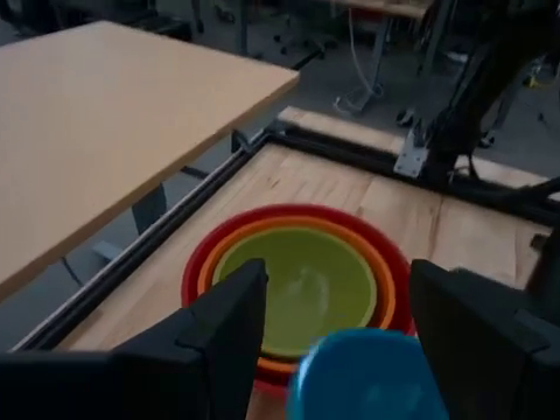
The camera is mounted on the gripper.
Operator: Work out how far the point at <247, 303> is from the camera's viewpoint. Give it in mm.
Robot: 81
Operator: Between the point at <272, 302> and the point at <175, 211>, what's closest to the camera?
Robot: point at <272, 302>
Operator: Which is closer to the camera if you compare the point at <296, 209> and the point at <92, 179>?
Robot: point at <296, 209>
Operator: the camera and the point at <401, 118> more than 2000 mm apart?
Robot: yes
